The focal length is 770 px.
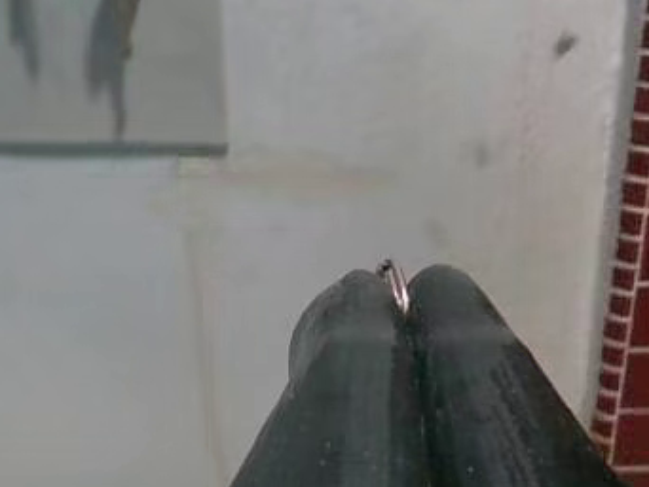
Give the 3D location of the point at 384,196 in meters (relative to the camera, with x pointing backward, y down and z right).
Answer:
(-0.556, -0.033, 0.043)

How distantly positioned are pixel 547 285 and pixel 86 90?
0.360 metres

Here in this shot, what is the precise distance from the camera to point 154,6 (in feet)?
1.691

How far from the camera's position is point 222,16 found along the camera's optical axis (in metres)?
0.517

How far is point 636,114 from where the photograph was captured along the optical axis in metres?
0.517

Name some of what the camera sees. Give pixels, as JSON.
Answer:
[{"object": "small key ring", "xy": [388, 277]}]

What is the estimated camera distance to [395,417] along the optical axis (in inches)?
2.55

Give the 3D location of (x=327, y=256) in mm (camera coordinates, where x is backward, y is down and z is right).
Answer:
(-574, 11, 2)

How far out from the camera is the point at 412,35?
20.42 inches

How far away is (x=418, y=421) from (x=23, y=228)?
0.571 m

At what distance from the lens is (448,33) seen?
0.517m

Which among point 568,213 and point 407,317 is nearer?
point 407,317

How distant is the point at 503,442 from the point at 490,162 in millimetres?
497

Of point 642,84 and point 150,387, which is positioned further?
point 150,387

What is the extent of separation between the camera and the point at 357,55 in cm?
52.4

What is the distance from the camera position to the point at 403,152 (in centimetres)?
54.5

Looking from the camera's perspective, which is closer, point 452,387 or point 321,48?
point 452,387

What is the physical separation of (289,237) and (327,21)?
0.156m
